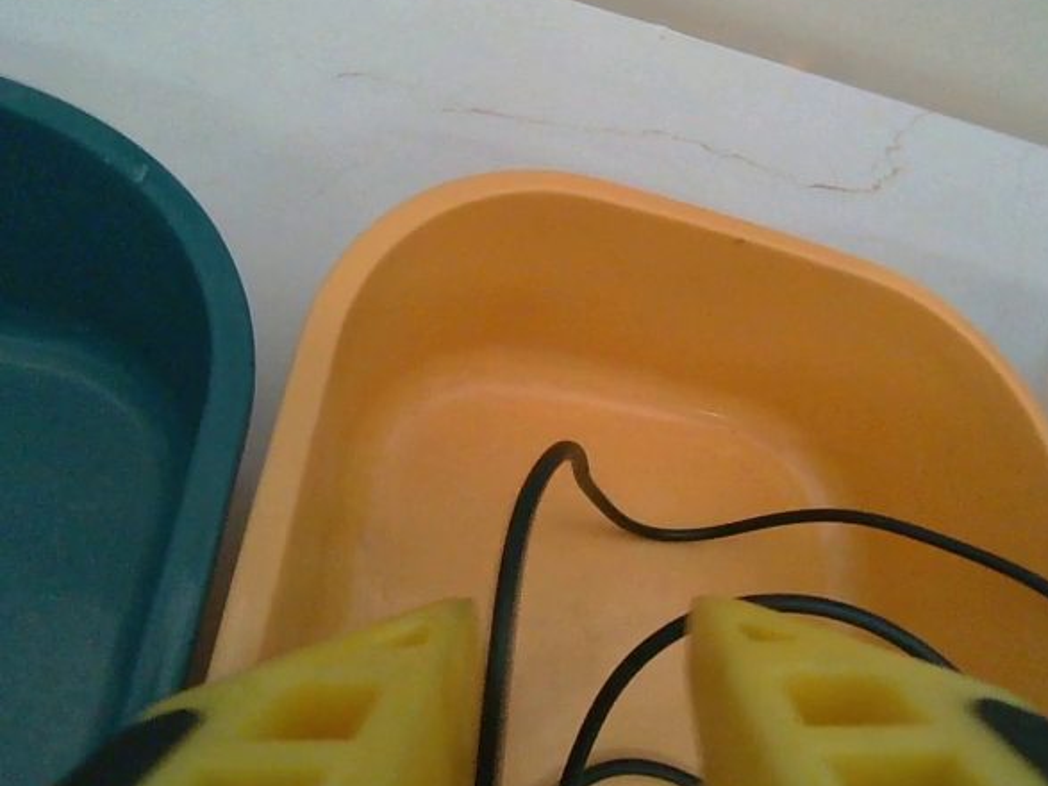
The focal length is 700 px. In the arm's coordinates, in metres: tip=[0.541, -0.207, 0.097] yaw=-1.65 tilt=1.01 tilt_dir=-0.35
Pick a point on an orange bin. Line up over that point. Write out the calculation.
Orange bin: at (713, 301)
Spot straight below the gripper: (461, 683)
Error right in the picture ~ 0.043 m
Error up in the picture ~ 0.080 m
Picture right, in the arm's axes = (cos(yaw), sin(yaw)) = (cos(-1.65), sin(-1.65)) = (-0.079, -0.997)
Picture up, in the arm's axes = (-sin(yaw), cos(yaw)) = (0.997, -0.079)
Move = error right * picture right + error up * picture up = 0.043 * (-0.079, -0.997) + 0.080 * (0.997, -0.079) = (0.076, -0.049) m
Goal = tip + move = (0.541, -0.207) + (0.076, -0.049) = (0.617, -0.256) m
Distance to move = sqrt(0.076**2 + (-0.049)**2) = 0.090 m
Lined up already (within 0.02 m)? 0.090 >= 0.02, so no
